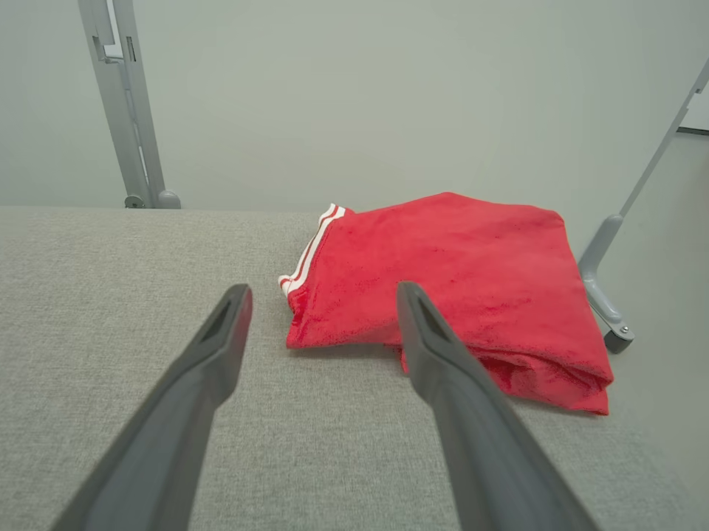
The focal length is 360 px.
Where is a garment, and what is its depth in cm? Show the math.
Pixel: (483, 251)
Endpoints: (303, 253), (592, 316)
Span in the image = √((592 - 303)² + (316 - 253)²) = 296 px
True span ≈ 20.3 cm
Depth = focal length · true span / span in the image = 360 · 20.3 / 296 = 24.7 cm
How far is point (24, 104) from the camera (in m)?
0.544
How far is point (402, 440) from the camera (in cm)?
21.0
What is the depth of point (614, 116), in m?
0.591
